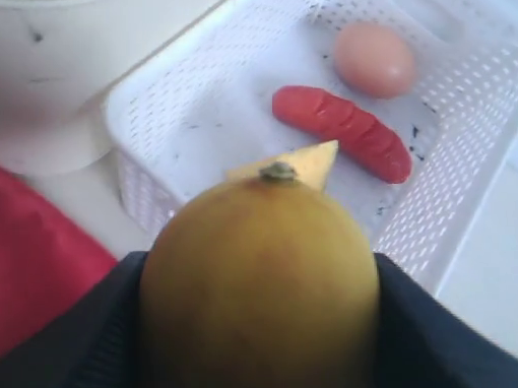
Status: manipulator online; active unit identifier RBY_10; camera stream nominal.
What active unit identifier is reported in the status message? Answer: The reported active unit identifier is RBY_10.
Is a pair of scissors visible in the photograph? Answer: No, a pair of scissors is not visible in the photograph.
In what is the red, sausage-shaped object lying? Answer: The red, sausage-shaped object is lying in a white basket with perforated sides.
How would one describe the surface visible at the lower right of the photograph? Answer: It is a plain, pale surface that appears whitish.
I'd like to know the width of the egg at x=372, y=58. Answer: 5.1 centimetres
